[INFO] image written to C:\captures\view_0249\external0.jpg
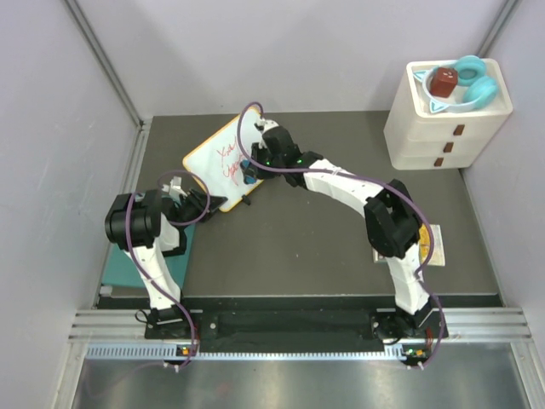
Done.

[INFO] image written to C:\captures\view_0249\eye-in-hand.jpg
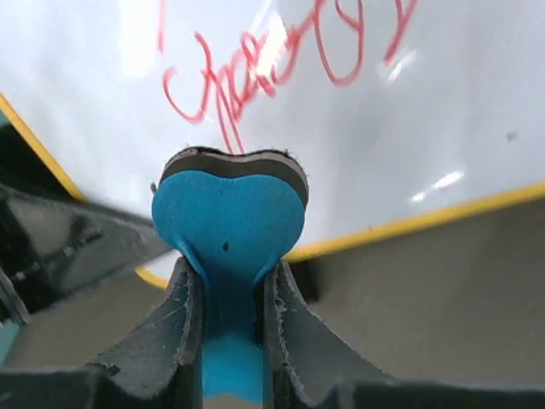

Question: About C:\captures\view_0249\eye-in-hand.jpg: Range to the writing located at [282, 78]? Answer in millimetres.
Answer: 195mm

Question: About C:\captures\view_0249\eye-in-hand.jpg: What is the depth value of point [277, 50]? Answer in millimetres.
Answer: 189mm

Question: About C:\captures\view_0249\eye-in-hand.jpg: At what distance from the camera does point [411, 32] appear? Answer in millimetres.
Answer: 178mm

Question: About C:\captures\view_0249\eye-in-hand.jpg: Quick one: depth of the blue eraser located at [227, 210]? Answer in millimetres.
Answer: 122mm

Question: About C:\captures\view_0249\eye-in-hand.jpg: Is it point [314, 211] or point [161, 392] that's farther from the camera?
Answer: Point [314, 211]

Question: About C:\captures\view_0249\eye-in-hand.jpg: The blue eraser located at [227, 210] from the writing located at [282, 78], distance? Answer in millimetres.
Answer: 89mm

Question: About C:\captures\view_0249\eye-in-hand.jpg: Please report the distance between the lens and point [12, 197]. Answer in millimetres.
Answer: 237mm

